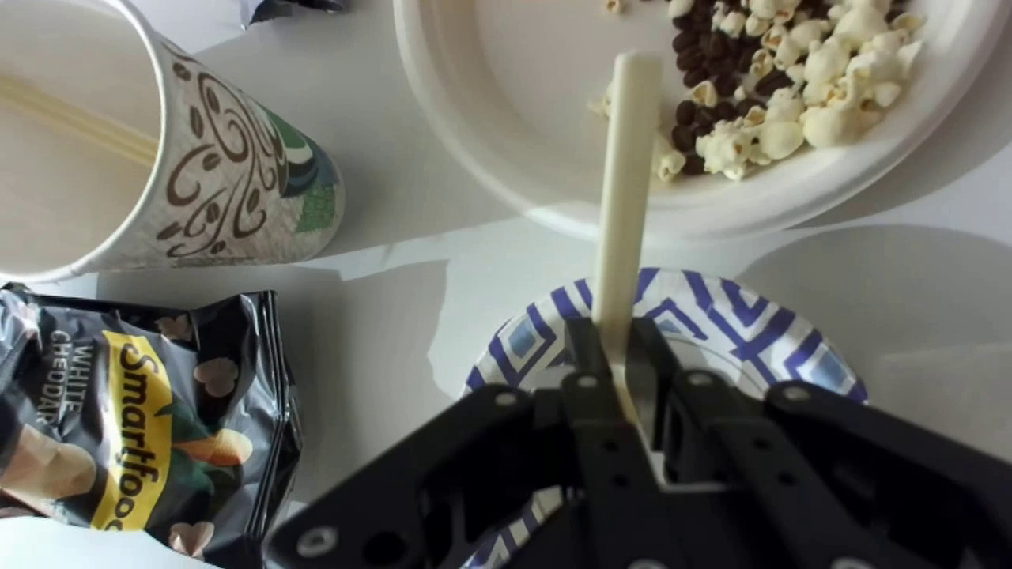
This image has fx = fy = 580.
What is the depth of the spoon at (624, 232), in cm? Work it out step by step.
Actual size: about 1.2 cm
Edges: (599, 230), (643, 234)
Apparent size = sqrt((643 - 599)^2 + (234 - 230)^2) = 44 px
Depth = focal length * actual size / apparent size = 580 * 1.2 / 44 = 15.8 cm
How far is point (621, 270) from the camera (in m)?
0.159
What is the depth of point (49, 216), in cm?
19.2
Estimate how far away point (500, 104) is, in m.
0.252
